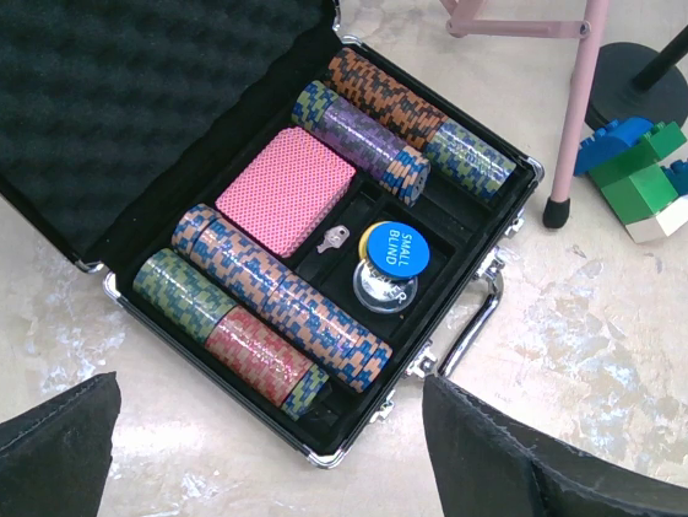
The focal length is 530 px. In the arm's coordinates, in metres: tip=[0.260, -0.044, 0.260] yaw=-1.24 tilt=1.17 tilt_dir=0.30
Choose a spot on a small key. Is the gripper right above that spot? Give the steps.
Small key: pixel (332, 237)
Going straight down, the gripper lands at: (261, 443)
Error right in the image: about 0.054 m
Error up in the image: about 0.159 m
Image right, in the arm's axes = (cos(yaw), sin(yaw)) = (cos(-1.24), sin(-1.24)) = (0.325, -0.946)
Image up, in the arm's axes = (-sin(yaw), cos(yaw)) = (0.946, 0.325)
Move = error right * image right + error up * image up = 0.054 * (0.325, -0.946) + 0.159 * (0.946, 0.325) = (0.168, 0.001) m
Goal = tip + move = (0.260, -0.044) + (0.168, 0.001) = (0.428, -0.043) m
Length of the move = sqrt(0.168^2 + 0.001^2) = 0.168 m
Lined up (within 0.02 m)? 0.168 >= 0.02, so no
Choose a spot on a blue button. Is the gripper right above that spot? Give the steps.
Blue button: pixel (394, 246)
Going straight down, the gripper lands at: (261, 443)
Error right in the image: about 0.099 m
Error up in the image: about 0.146 m
Image right, in the arm's axes = (cos(yaw), sin(yaw)) = (cos(-1.24), sin(-1.24)) = (0.325, -0.946)
Image up, in the arm's axes = (-sin(yaw), cos(yaw)) = (0.946, 0.325)
Move = error right * image right + error up * image up = 0.099 * (0.325, -0.946) + 0.146 * (0.946, 0.325) = (0.170, -0.046) m
Goal = tip + move = (0.260, -0.044) + (0.170, -0.046) = (0.430, -0.090) m
Length of the move = sqrt(0.170^2 + (-0.046)^2) = 0.176 m
Lined up (within 0.02 m)? 0.176 >= 0.02, so no
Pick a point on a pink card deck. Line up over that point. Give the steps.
Pink card deck: pixel (286, 190)
Going straight down, the gripper lands at: (261, 443)
Error right in the image: about 0.015 m
Error up in the image: about 0.188 m
Image right, in the arm's axes = (cos(yaw), sin(yaw)) = (cos(-1.24), sin(-1.24)) = (0.325, -0.946)
Image up, in the arm's axes = (-sin(yaw), cos(yaw)) = (0.946, 0.325)
Move = error right * image right + error up * image up = 0.015 * (0.325, -0.946) + 0.188 * (0.946, 0.325) = (0.183, 0.047) m
Goal = tip + move = (0.260, -0.044) + (0.183, 0.047) = (0.443, 0.003) m
Length of the move = sqrt(0.183^2 + 0.047^2) = 0.189 m
Lined up to begin with (within 0.02 m)? 0.189 >= 0.02, so no
